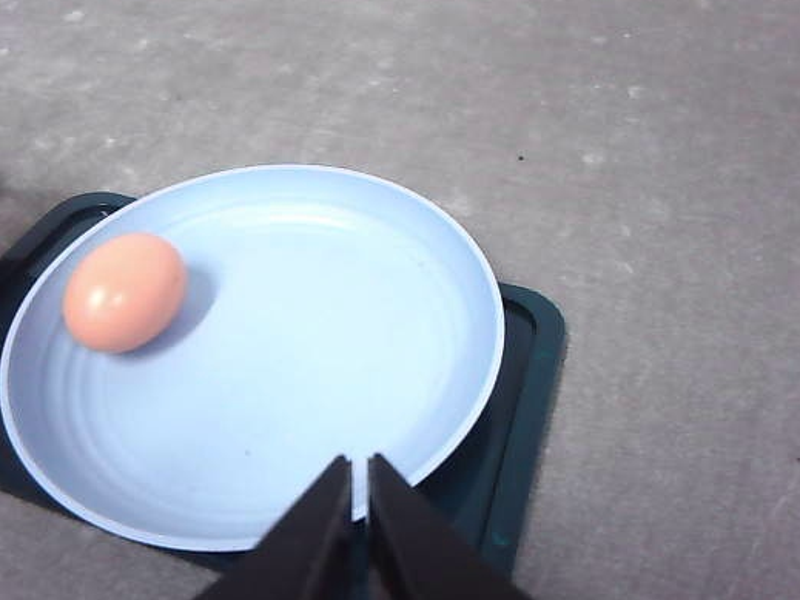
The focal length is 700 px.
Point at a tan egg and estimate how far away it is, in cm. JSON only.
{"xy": [125, 290], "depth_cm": 28.0}
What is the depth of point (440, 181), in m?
0.390
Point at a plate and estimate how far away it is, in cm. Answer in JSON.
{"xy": [338, 326], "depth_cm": 30.5}
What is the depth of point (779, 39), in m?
0.491
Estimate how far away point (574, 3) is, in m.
0.539
